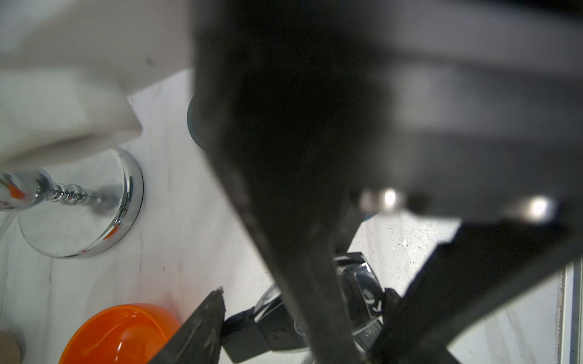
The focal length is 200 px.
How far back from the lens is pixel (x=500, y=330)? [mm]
It's roughly 234 mm from the lens.
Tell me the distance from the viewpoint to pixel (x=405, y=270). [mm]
Approximately 249 mm.
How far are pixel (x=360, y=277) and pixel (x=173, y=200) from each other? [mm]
It's about 271 mm.
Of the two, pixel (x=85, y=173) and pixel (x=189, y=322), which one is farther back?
Pixel (x=85, y=173) lies farther out.
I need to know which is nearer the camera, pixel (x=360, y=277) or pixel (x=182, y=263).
Pixel (x=360, y=277), it seems.
